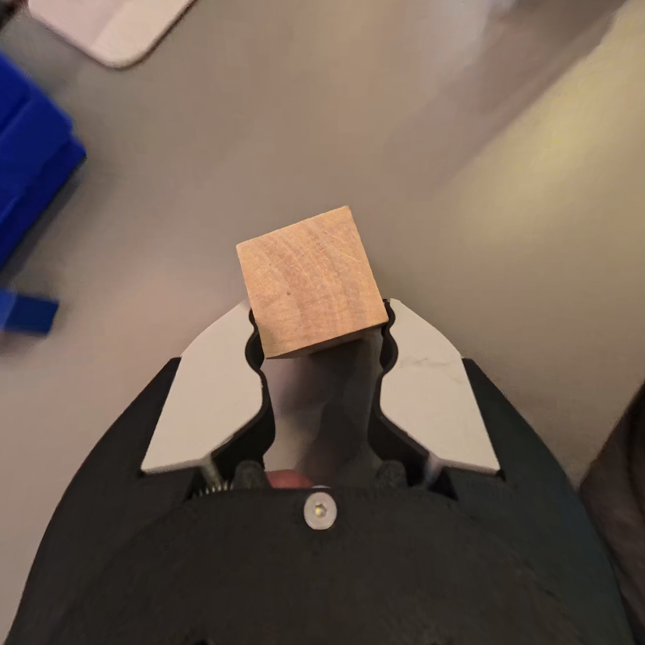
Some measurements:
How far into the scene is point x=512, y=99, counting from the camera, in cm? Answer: About 17.2 cm from the camera.
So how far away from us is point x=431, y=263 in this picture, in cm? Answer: It's about 16.2 cm away.
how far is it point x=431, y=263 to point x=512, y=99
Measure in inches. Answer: roughly 4.7 in
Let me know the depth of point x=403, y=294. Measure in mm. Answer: Its depth is about 161 mm.
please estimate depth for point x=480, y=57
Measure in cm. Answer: That's 18.0 cm.
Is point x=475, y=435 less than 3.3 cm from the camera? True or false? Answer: false
